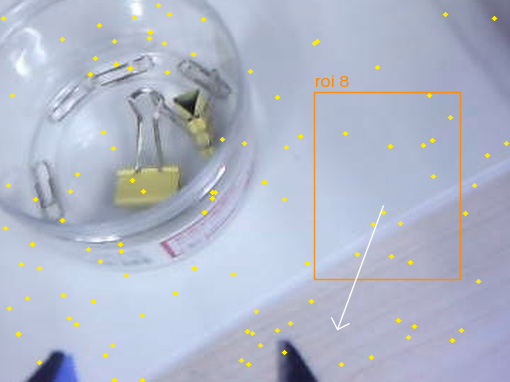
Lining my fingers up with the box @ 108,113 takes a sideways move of 50 mm left.
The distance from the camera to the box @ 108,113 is 286 mm.
